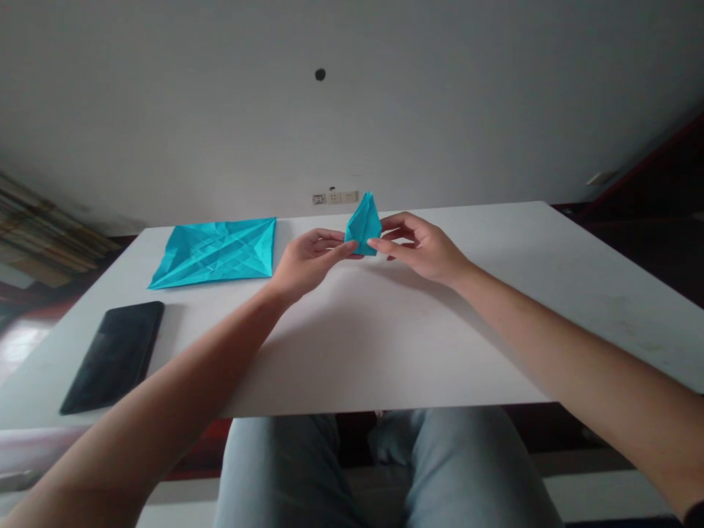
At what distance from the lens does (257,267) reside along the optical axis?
0.383 m

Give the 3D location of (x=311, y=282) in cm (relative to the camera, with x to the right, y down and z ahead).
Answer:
(-5.0, 2.9, 27.0)

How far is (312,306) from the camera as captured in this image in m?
0.319

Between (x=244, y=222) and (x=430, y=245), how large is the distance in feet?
1.263

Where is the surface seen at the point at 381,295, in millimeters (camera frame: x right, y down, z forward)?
(42, 61, 338)

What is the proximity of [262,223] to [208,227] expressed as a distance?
11.3 centimetres

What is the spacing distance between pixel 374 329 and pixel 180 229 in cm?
45.9

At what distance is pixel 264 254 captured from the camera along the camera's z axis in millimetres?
402

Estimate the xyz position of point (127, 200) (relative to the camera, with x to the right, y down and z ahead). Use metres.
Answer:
(-1.257, -0.472, 1.169)

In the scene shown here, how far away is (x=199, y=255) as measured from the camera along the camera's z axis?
403 millimetres

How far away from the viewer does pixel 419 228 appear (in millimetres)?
284

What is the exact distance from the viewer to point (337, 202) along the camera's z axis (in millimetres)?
1271

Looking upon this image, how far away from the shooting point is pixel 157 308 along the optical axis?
1.028ft

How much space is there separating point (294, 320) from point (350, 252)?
145mm

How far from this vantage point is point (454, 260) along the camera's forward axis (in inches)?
10.93

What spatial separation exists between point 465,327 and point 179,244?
0.525 m

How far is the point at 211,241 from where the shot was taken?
17.21 inches
